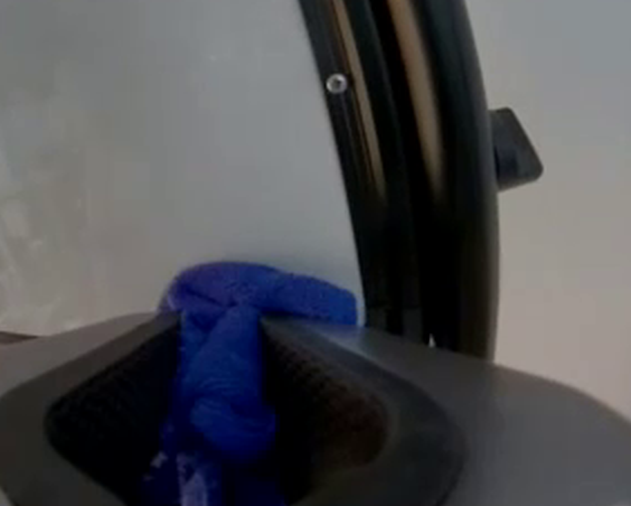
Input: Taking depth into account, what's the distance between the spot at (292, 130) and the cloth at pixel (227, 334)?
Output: approximately 6.6 centimeters
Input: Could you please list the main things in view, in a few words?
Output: Blue cloth, dark gripper, black curved rim, pale surface
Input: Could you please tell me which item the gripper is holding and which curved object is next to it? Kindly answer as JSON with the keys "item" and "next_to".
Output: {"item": "blue cloth", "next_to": "black curved rim"}
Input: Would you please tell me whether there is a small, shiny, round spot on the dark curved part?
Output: Yes, there is.
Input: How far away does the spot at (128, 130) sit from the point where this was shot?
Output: approximately 10.0 centimeters
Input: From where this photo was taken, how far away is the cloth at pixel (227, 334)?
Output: approximately 10.5 centimeters
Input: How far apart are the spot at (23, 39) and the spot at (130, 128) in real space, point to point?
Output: approximately 6.3 centimeters
